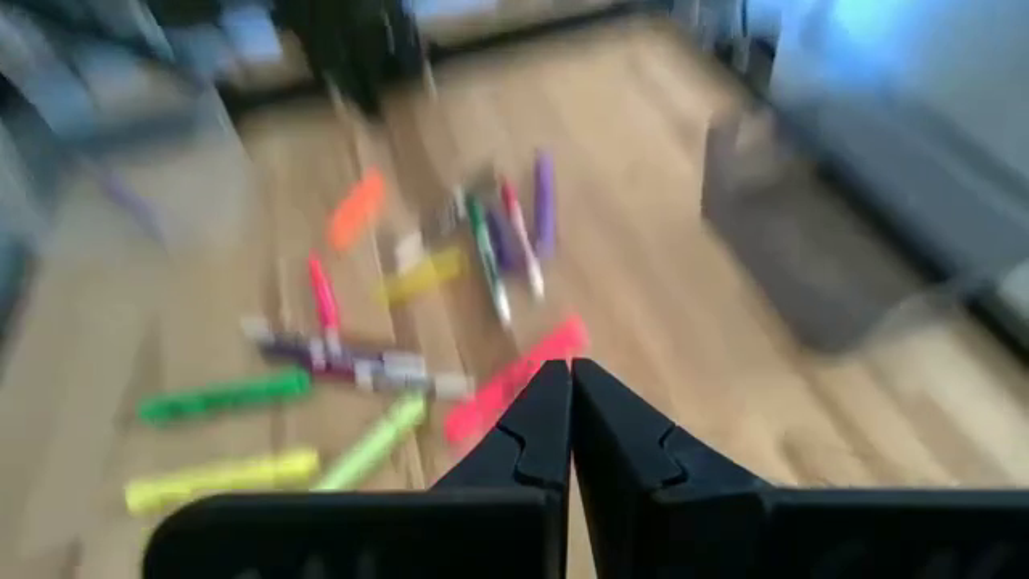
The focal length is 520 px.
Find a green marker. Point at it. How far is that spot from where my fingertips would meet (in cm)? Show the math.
Where the fingertips would meet: at (575, 379), depth: about 10.9 cm
Green marker: at (177, 407), depth: about 36.9 cm
Forward = object depth - fingertip depth = 36.9 - 10.9 = 26.0 cm
Right of the fingertips: about -26.0 cm
Down from the fingertips: about 6.5 cm
Straight-line distance = sqrt(forward^2 + right^2 + down^2) = sqrt(26.0^2 + (-26.0)^2 + 6.5^2) = 37.3 cm
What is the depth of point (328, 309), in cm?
41.9
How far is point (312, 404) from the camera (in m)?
0.377
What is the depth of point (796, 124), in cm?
46.4
